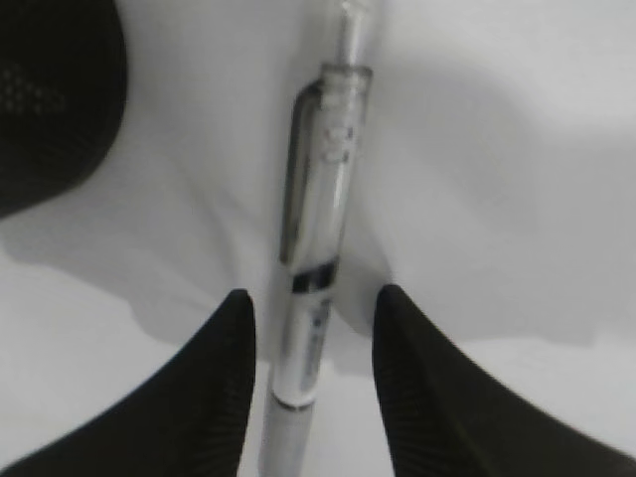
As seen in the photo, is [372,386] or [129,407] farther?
[372,386]

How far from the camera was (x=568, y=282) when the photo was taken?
0.344 ft

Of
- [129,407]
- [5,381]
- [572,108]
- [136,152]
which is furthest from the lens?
[5,381]

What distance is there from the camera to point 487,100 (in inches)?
3.78

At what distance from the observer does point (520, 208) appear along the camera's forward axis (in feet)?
0.333

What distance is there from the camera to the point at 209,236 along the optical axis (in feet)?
0.389

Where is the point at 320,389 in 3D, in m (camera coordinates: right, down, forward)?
(0.000, 0.044, 0.128)

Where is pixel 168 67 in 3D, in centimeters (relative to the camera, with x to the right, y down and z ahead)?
(-3.3, -3.3, 10.7)

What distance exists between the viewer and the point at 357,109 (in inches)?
3.90

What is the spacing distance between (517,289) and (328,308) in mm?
43

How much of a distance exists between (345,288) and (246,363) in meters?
0.028

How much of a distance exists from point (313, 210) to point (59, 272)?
0.075m

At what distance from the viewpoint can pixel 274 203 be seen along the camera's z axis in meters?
0.112

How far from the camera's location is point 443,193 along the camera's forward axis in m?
0.104

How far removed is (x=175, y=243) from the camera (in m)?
0.121

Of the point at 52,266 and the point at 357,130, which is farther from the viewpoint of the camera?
the point at 52,266

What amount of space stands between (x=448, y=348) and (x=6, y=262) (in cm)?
11.9

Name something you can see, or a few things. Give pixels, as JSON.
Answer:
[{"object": "clear pen", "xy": [318, 199]}]
